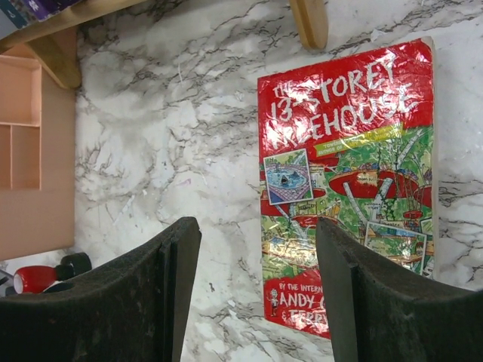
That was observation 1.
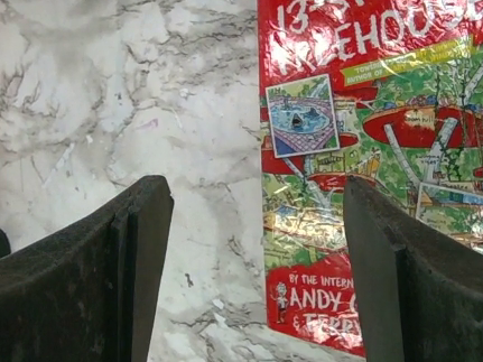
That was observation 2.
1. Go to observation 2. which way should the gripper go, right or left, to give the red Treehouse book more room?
left
